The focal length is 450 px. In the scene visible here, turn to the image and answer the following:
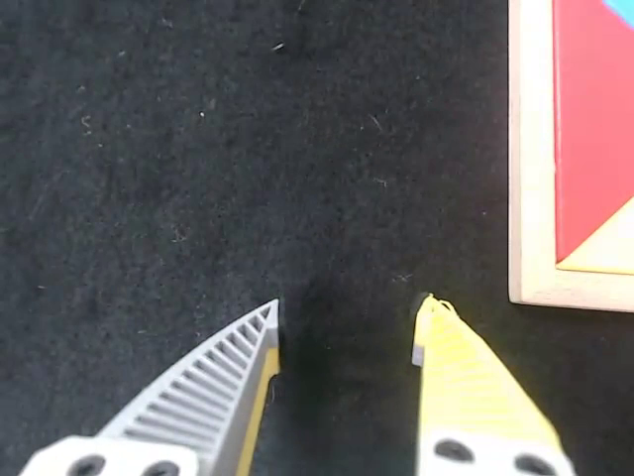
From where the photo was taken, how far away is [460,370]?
9.5 cm

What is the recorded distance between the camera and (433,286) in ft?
0.452

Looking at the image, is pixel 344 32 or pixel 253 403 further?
pixel 344 32

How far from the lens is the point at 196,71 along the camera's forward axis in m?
0.150

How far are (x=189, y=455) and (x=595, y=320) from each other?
0.403 feet

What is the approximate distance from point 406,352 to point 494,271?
0.120ft

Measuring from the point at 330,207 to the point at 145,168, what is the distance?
61mm

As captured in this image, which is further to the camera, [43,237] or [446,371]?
[43,237]

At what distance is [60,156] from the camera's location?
0.147 metres

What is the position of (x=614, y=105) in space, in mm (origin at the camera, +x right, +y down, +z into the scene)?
(94, -39, 138)

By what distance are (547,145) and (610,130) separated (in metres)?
0.020

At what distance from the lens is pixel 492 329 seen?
0.136 meters

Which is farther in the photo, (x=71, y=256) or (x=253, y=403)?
(x=71, y=256)

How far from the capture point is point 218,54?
0.494ft

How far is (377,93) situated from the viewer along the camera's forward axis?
14.7 cm

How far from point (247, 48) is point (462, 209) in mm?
88

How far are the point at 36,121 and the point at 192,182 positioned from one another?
5.7 centimetres

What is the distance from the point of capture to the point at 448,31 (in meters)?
0.149

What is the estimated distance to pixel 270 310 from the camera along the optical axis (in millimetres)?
117

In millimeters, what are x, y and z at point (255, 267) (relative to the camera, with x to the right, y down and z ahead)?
(-16, 11, 140)

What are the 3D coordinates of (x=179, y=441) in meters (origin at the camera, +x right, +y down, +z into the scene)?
(-0.021, 0.036, 0.077)
